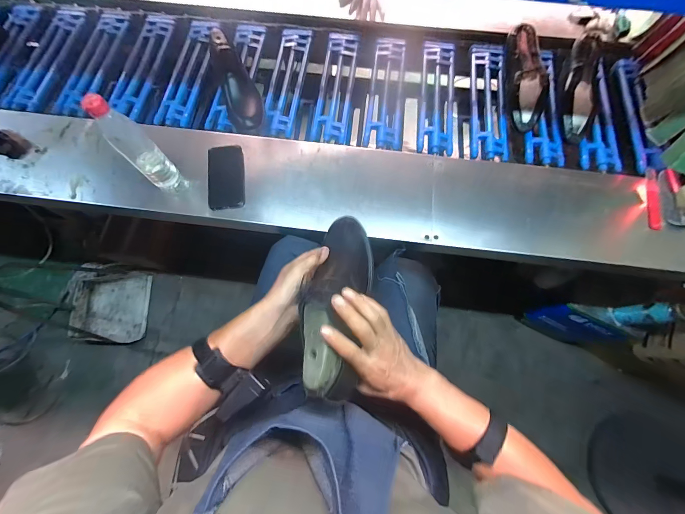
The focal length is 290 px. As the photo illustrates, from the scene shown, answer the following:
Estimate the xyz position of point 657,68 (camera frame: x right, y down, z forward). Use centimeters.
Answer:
(91.5, -54.9, 83.7)

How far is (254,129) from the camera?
2.529ft

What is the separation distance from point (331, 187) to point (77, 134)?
0.70m

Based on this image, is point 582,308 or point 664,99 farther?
point 582,308

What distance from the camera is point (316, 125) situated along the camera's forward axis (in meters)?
0.81

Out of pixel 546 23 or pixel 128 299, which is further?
pixel 128 299

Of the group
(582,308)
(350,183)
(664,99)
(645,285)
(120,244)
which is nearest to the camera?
(350,183)

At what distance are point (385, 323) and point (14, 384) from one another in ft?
6.32

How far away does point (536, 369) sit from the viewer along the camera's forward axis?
1.41m

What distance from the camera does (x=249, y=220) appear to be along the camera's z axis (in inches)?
26.34

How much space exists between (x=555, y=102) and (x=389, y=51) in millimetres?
512

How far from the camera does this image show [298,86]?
85.9 centimetres

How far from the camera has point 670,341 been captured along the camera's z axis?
1018 mm

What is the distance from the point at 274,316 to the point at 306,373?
9.2cm

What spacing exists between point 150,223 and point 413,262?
4.218ft

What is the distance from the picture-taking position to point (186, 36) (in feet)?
3.05

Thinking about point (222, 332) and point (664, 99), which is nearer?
point (222, 332)

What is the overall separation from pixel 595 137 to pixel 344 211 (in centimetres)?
76.1

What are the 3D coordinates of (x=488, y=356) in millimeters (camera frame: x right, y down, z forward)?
(669, 457, 1323)

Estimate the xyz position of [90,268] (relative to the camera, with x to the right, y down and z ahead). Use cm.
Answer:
(-120.5, 5.3, 137.6)

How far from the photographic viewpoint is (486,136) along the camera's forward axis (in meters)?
0.79

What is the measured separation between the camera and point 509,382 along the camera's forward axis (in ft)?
4.28

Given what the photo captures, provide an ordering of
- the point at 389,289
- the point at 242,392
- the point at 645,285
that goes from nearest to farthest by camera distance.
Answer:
the point at 242,392 → the point at 389,289 → the point at 645,285
